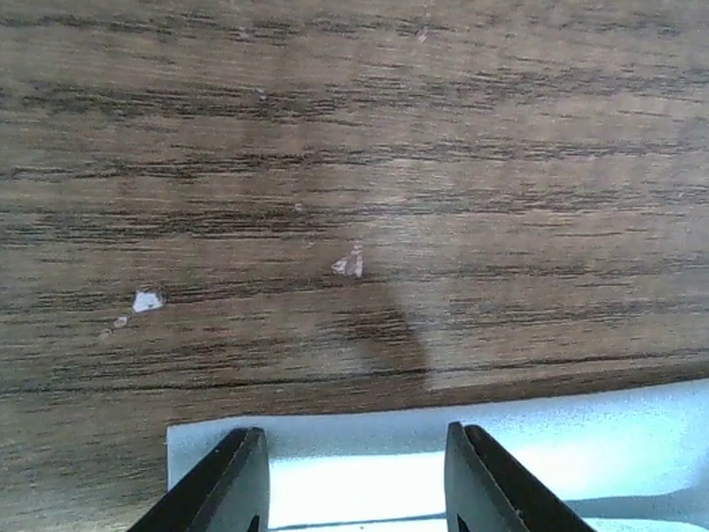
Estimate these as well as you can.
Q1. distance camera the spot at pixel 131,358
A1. 3.4 inches.

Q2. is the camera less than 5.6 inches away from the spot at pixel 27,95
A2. Yes.

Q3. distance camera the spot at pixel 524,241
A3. 3.9 inches.

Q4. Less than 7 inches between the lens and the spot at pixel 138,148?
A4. Yes.

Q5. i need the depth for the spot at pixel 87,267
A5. 3.1 inches.

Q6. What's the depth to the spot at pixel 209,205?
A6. 3.2 inches.

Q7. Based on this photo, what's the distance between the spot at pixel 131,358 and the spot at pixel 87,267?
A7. 0.7 inches.

